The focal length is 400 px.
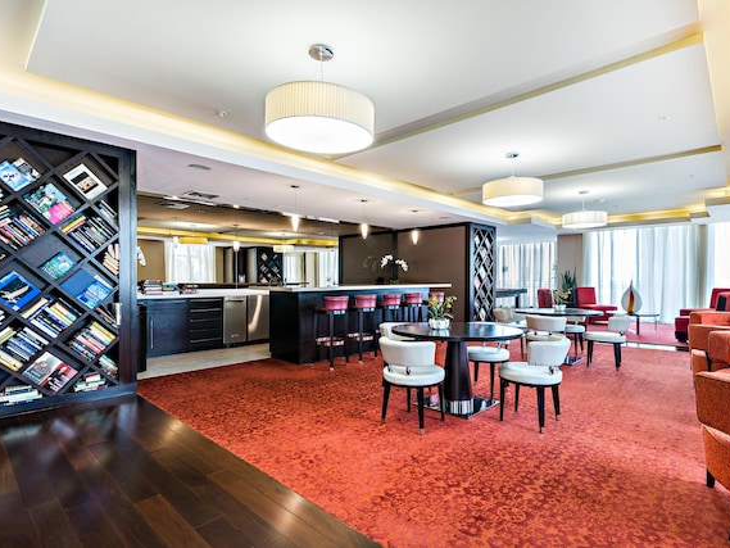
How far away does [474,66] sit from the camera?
3.07 m

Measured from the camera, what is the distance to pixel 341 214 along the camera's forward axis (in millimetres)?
8058

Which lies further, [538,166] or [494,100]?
[538,166]

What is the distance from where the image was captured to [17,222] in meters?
3.52

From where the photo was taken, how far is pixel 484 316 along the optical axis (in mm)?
9857

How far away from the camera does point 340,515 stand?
2151 mm

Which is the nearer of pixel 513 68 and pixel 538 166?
pixel 513 68

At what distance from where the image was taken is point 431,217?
8382mm

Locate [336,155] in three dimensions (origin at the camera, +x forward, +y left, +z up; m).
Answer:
(5.47, 0.38, 1.60)

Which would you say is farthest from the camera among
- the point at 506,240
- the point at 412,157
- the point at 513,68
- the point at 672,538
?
the point at 506,240

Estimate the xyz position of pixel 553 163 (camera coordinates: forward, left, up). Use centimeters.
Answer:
(560, -267, 156)

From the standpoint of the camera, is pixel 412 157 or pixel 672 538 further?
pixel 412 157

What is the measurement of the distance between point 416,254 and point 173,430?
301 inches

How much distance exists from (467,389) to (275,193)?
3.93 m

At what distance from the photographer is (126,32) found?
273cm

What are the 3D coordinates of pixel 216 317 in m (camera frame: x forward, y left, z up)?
(7.08, 2.59, -0.76)

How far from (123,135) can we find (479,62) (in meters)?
3.16

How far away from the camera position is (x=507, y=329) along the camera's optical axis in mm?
4081

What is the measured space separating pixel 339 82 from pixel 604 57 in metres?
2.06

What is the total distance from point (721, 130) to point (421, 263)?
6527mm

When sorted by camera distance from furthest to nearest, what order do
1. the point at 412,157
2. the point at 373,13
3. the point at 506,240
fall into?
the point at 506,240, the point at 412,157, the point at 373,13

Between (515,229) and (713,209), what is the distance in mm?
4051

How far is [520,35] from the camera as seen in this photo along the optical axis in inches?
105
